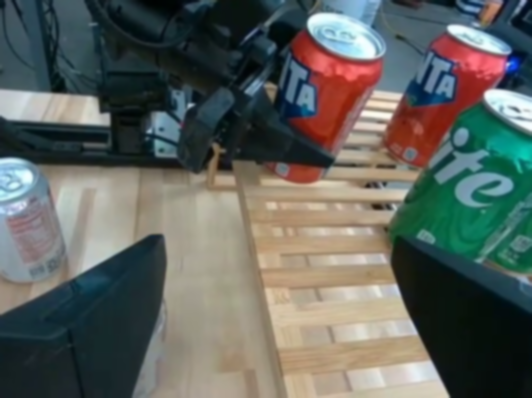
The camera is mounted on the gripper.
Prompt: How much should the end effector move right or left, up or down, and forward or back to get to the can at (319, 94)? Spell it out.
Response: right: three centimetres, then up: three centimetres, then forward: fifteen centimetres

